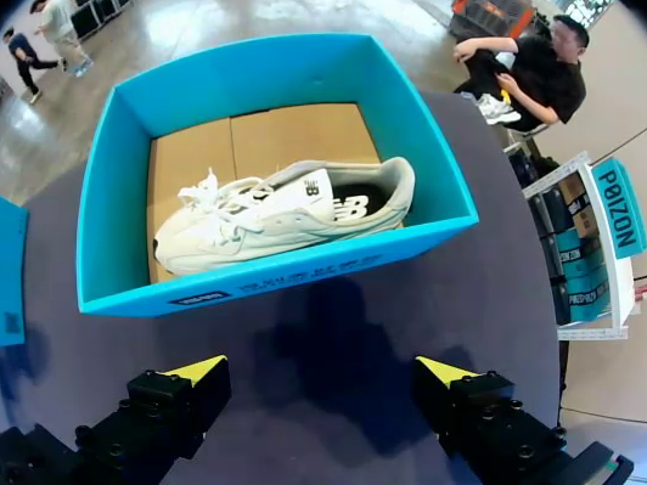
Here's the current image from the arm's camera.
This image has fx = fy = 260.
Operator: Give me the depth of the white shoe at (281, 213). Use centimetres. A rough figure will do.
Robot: 21 centimetres.
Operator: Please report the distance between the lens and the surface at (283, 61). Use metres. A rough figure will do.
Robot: 0.29 metres.
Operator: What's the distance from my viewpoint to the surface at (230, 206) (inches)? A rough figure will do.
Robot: 9 inches.
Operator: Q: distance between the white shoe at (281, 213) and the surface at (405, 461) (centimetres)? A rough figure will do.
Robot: 37 centimetres.
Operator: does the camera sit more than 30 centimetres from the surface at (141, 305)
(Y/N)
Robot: N.
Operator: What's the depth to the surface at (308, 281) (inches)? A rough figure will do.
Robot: 12 inches.
